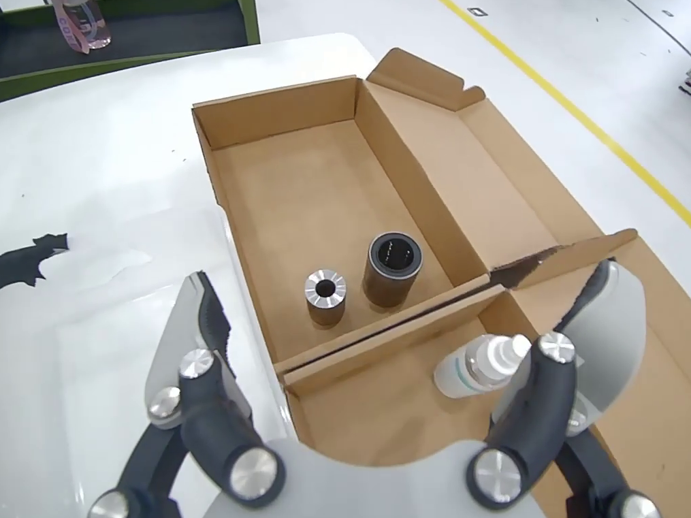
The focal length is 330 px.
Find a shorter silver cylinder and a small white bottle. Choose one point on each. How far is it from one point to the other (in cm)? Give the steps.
Shorter silver cylinder: pixel (327, 299), depth ≈ 29.1 cm
Small white bottle: pixel (476, 370), depth ≈ 23.3 cm
Offset in the image plane ≈ 12.6 cm
Depth offset = 29.1 - 23.3 = 5.8 cm
Total distance = √(offset in the image plane² + depth offset²) = √(12.6² + 5.8²) = 13.9 cm
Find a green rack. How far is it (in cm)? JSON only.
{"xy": [116, 20], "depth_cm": 83.9}
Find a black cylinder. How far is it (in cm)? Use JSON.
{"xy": [393, 271], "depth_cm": 28.7}
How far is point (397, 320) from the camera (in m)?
0.275
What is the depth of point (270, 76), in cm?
50.6
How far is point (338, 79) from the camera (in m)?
0.418
